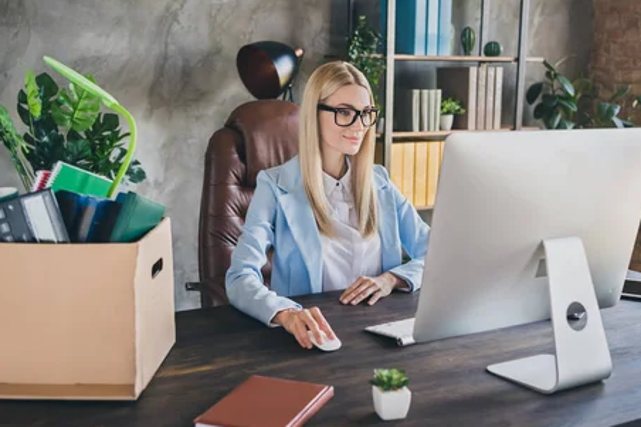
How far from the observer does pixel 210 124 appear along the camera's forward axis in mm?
3632

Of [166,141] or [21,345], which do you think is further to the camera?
[166,141]

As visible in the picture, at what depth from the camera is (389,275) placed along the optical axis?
195 centimetres

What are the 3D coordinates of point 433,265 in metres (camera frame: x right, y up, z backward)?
(0.19, -0.09, -1.27)

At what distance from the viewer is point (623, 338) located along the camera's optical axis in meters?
1.60

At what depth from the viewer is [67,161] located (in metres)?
2.70

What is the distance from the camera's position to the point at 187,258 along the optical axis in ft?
12.1

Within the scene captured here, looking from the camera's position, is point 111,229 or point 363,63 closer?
point 111,229

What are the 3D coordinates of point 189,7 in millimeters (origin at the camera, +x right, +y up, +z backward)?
(-606, 950, -3499)

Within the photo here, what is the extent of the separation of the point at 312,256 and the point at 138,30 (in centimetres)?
182

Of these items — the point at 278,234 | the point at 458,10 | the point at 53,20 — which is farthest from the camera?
the point at 458,10

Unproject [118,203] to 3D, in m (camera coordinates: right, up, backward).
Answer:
(-0.35, 0.02, -1.31)

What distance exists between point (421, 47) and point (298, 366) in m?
2.65

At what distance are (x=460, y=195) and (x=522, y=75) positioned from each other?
3038mm

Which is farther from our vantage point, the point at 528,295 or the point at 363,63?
the point at 363,63

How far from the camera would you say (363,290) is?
1842 mm

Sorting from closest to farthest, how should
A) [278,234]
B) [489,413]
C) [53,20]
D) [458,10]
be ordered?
1. [489,413]
2. [278,234]
3. [53,20]
4. [458,10]

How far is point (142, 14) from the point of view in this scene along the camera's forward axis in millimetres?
3414

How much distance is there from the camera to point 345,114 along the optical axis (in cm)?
208

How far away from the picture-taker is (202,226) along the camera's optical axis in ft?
8.42

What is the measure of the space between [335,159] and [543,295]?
92cm

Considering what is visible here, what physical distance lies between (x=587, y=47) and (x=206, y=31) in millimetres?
2523

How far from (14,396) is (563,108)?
12.1 feet
